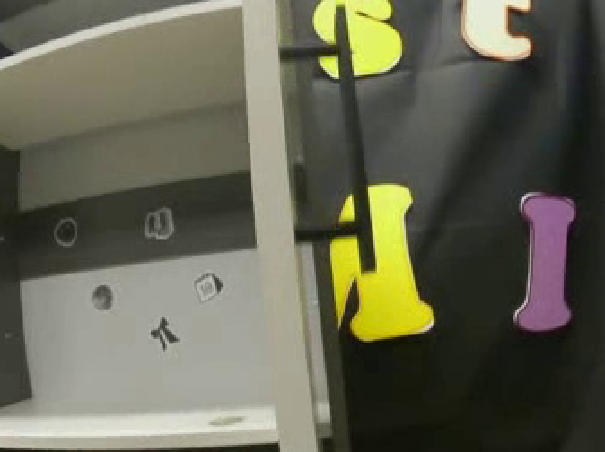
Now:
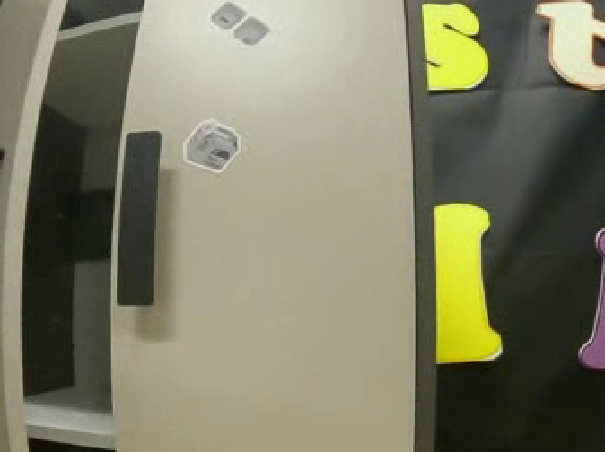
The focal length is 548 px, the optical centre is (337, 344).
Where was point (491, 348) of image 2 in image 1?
[424, 321]
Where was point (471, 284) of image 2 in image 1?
[399, 260]
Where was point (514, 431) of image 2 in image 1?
[456, 399]
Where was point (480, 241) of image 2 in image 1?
[403, 218]
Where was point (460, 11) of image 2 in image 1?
out of view
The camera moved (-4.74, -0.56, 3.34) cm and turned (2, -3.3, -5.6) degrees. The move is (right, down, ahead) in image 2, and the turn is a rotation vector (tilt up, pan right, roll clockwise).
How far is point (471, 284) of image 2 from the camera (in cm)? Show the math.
In image 1: (399, 260)
Lens distortion: too large to triangulate
Estimated depth ≈ 84.8 cm
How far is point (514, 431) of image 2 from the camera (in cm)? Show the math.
In image 1: (456, 399)
Lens distortion: too large to triangulate
Estimated depth ≈ 86.9 cm
